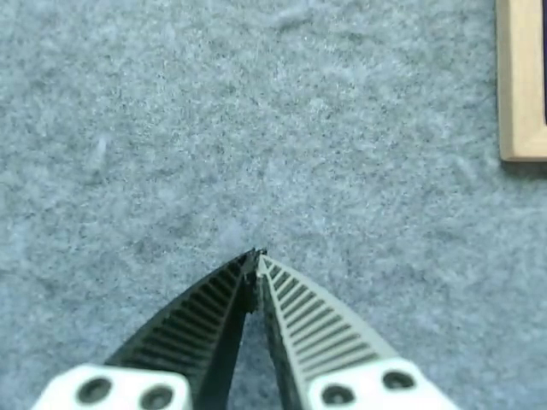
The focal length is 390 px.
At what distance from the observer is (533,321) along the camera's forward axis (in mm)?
124

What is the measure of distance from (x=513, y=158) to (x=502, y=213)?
18 millimetres

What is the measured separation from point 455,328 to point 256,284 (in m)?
0.07

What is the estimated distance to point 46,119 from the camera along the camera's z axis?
139mm

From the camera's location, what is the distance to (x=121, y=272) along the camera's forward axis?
5.30 inches

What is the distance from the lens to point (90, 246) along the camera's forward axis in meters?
0.14

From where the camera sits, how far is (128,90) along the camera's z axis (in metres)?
0.14

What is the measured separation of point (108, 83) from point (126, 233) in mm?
54

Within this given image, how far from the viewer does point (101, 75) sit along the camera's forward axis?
0.455ft

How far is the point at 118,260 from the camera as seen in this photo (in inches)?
5.31

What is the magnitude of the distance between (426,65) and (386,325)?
88 mm

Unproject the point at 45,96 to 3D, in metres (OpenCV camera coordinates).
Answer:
(-0.082, -0.039, 0.140)

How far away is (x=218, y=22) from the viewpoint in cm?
13.6

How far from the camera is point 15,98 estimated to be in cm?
14.0

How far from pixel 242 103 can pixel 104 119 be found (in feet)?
0.16

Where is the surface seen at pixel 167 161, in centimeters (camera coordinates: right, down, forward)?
(-3.7, -1.5, 13.5)

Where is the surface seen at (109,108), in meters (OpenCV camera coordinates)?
(-0.058, -0.035, 0.138)

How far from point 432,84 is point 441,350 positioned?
8.8 centimetres
